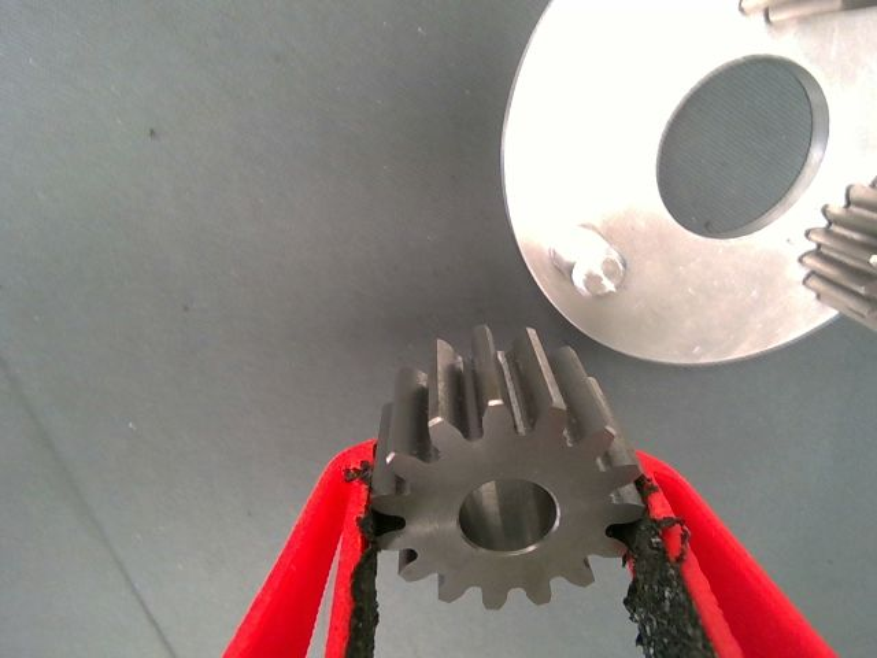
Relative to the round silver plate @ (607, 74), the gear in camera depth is closer.
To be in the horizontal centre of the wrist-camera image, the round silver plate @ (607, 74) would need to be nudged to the left.
